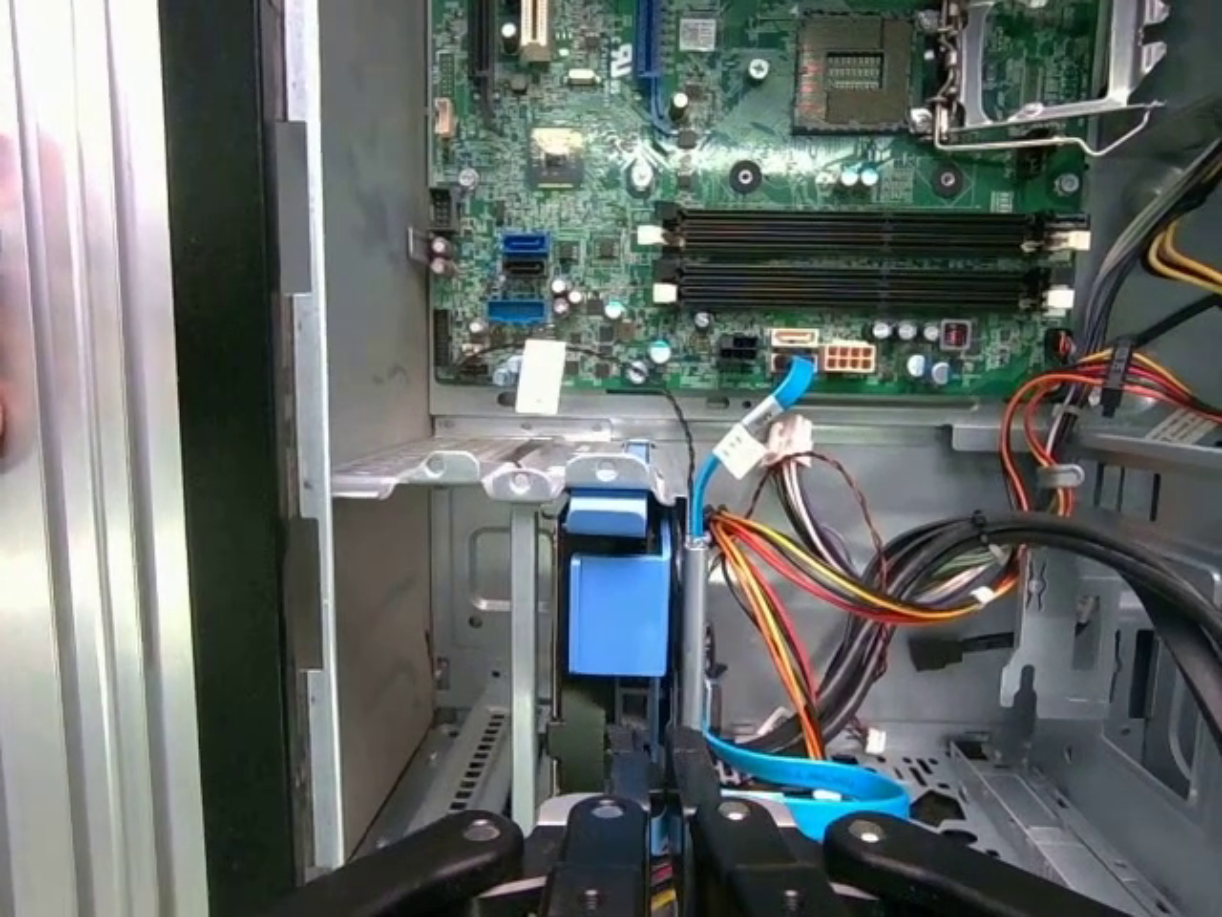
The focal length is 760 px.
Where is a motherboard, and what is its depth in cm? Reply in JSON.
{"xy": [701, 191], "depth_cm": 28.4}
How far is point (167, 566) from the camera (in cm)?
33.3
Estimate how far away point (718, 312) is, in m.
0.29
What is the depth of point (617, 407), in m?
0.30
